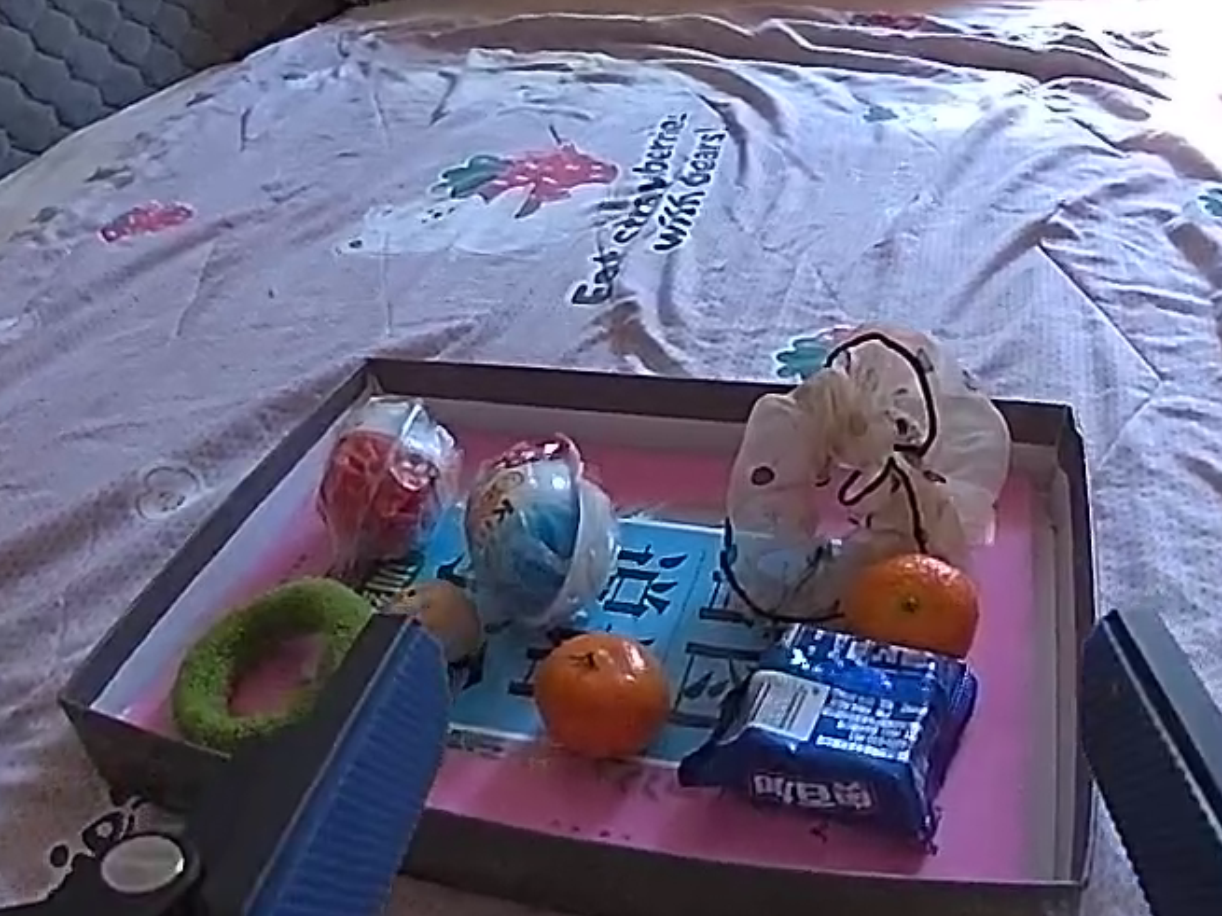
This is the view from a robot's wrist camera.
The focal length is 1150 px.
> If a spotlight crossed the photo starting at the left edge, would it light the blue snack packet near [831, 730] after or before lighting the centre?
after
> If you slide a sheet of paper up over the printed photo from its bottom edge, which of the blue snack packet near [831, 730] or the white drawstring pouch near [868, 459] gets hidden first?
the blue snack packet
